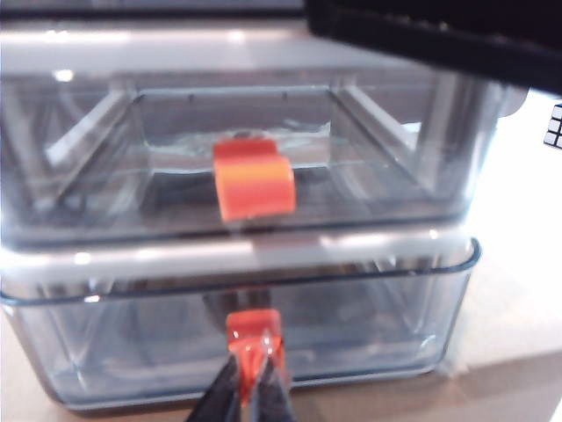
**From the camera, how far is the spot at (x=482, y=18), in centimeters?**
About 6.6 centimeters

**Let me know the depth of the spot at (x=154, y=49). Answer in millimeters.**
About 72 millimeters

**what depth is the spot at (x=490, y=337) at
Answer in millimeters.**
About 159 millimeters

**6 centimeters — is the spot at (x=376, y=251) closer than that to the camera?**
No

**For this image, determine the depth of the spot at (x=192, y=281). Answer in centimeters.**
About 11.0 centimeters

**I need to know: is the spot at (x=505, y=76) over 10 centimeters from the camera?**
No

